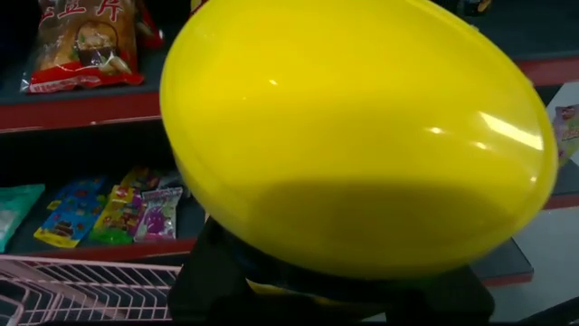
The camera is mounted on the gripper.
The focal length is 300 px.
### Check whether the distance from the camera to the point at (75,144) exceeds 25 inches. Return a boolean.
True

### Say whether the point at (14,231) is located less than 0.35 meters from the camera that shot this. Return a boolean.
False

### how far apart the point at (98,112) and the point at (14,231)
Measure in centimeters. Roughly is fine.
57 centimeters.

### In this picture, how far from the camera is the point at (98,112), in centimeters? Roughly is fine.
43 centimeters.

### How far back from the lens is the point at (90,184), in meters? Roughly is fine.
0.82 meters.

